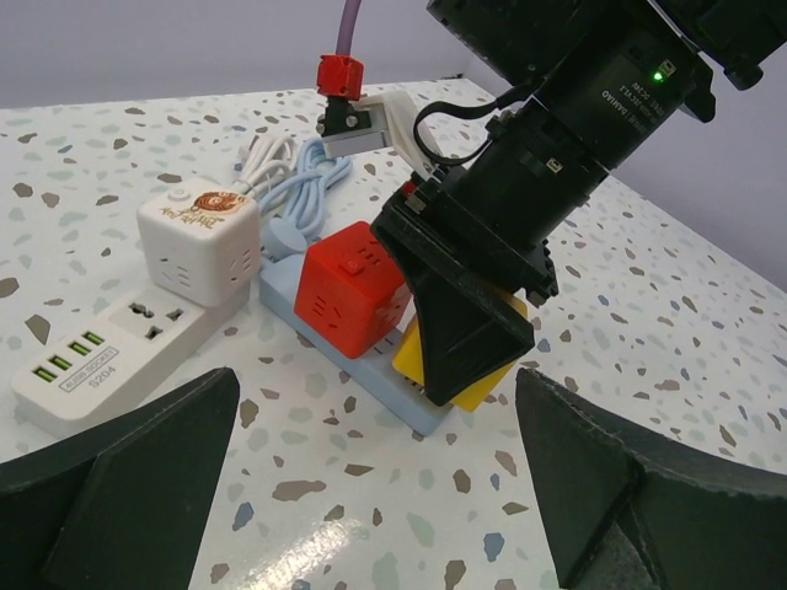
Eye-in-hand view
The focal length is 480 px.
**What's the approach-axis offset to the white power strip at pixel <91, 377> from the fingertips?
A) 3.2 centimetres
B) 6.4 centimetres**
B

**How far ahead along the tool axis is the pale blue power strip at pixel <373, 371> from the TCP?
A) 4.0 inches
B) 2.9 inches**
A

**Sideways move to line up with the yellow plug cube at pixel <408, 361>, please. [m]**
0.013 metres right

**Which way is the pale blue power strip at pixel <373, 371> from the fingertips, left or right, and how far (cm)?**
1.0 centimetres left

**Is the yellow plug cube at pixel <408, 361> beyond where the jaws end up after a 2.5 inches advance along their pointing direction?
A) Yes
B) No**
A

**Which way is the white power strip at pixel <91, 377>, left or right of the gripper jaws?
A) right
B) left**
B

